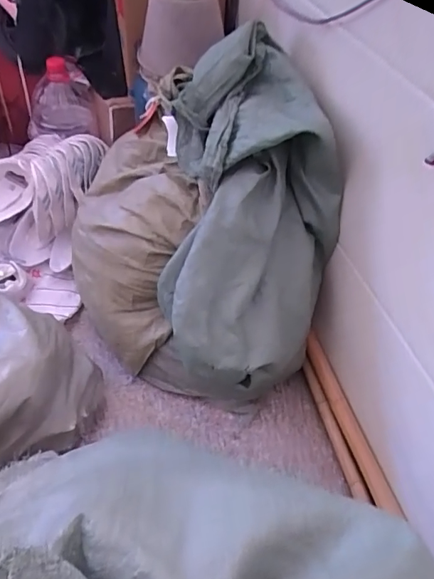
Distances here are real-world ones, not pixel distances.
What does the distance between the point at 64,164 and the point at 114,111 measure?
390 millimetres

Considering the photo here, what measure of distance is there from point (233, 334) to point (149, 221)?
346mm

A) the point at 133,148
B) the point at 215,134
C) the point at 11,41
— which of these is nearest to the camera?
the point at 215,134

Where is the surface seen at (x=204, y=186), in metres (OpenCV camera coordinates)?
(-0.029, -0.240, 1.078)

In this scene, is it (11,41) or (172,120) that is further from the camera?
(11,41)

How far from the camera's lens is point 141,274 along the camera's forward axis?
3.815ft

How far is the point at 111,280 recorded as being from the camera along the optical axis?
1222 mm

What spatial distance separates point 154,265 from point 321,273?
424 mm

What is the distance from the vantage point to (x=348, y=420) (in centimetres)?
117.5

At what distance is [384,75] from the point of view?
1.176 m

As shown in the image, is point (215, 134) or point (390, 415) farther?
point (390, 415)

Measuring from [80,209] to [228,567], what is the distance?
1077mm

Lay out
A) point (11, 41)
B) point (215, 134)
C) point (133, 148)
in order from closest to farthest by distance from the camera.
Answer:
point (215, 134) < point (133, 148) < point (11, 41)

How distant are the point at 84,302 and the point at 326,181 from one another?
760 millimetres

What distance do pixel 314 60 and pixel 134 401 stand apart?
1009 mm

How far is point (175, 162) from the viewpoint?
1.144m

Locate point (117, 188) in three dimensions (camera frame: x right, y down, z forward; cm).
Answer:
(-27.0, -27.5, 125.3)

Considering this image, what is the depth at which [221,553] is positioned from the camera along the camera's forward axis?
19.28 inches

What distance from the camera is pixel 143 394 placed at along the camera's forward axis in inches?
49.61

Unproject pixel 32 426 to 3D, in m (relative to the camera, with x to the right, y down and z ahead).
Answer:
(-0.381, 0.284, 0.952)

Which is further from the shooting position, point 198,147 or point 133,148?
point 133,148

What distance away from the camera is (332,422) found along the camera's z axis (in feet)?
4.008

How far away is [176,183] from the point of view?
1.147 meters
